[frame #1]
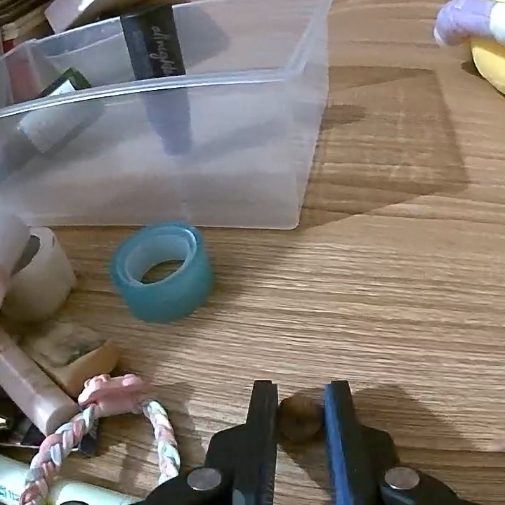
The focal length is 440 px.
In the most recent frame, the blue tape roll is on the left.
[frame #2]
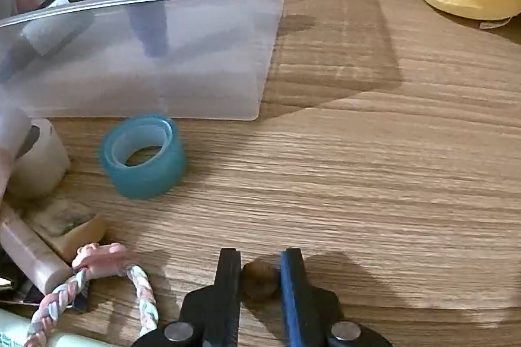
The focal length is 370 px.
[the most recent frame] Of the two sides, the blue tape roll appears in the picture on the left.
